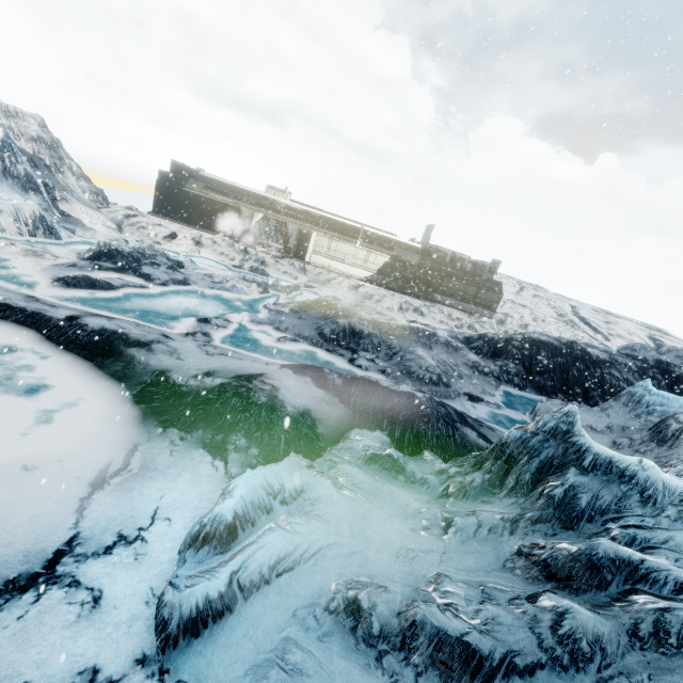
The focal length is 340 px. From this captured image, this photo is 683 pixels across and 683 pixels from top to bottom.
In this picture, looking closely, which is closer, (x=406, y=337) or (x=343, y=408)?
(x=343, y=408)

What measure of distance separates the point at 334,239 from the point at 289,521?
27.9 m

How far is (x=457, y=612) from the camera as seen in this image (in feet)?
12.2

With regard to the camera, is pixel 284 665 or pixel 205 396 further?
pixel 205 396

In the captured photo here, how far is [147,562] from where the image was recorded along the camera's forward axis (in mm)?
4598

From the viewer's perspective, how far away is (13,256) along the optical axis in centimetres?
1365

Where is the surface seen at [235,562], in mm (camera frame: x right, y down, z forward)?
(-1400, 2921, 4504)

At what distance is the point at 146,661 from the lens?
3.63 m

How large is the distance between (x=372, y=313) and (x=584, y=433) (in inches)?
772

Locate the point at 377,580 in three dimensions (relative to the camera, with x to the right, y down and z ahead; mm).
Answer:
(462, 3080, 4410)

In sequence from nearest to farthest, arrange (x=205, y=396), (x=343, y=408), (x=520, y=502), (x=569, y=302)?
(x=520, y=502) → (x=205, y=396) → (x=343, y=408) → (x=569, y=302)

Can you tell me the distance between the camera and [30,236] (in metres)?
16.5

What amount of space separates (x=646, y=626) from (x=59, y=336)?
12195 millimetres

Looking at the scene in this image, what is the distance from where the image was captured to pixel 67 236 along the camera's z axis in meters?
18.4

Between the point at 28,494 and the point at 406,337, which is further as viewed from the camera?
the point at 406,337

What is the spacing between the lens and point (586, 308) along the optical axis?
55188 millimetres

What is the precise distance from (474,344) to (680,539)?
58.4 feet

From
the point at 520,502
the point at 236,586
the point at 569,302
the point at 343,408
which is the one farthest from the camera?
the point at 569,302

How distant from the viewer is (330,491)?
593 centimetres

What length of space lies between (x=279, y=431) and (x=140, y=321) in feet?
24.8

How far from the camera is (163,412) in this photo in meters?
7.52

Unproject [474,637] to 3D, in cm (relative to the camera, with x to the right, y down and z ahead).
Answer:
(130, 291, 335)

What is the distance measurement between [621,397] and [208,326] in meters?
17.3
